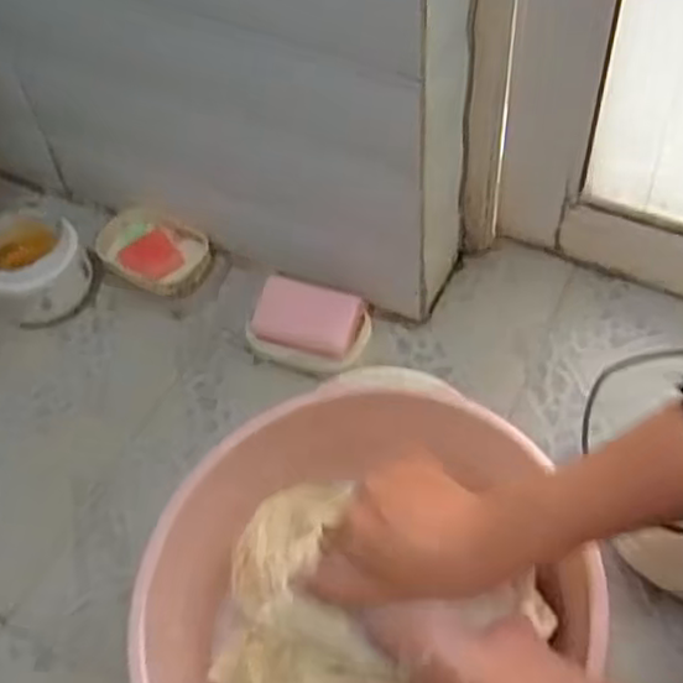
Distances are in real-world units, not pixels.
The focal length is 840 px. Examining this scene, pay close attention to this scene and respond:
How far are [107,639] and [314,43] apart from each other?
0.508m

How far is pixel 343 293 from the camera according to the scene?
87.0cm

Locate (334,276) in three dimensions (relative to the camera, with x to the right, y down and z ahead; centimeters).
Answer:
(-0.6, -7.0, 88.1)

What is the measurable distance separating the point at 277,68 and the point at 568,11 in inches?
11.68

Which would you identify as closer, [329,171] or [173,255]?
[329,171]

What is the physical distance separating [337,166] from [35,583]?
0.441 meters

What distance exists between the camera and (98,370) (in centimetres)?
91.4

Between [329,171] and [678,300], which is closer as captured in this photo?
[329,171]

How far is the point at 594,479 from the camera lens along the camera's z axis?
0.446m

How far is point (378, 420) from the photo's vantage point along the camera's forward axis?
679 millimetres

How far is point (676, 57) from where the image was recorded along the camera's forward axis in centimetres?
65.3

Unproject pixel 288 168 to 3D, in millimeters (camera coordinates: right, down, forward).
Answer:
(-50, -167, 801)

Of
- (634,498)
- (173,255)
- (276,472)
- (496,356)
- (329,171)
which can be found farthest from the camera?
(173,255)

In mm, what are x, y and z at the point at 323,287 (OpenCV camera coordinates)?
(-17, -59, 887)

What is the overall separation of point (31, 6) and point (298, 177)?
11.95 inches

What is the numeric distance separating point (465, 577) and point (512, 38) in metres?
0.536

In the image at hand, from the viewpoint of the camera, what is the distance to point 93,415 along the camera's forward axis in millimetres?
871

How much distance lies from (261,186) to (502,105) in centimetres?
25.9

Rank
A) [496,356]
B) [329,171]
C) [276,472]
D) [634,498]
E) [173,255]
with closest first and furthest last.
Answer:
[634,498] → [276,472] → [329,171] → [496,356] → [173,255]

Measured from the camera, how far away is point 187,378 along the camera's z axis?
0.870 meters

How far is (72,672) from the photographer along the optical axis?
2.361ft

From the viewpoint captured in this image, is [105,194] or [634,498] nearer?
[634,498]

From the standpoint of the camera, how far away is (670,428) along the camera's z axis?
0.419 metres
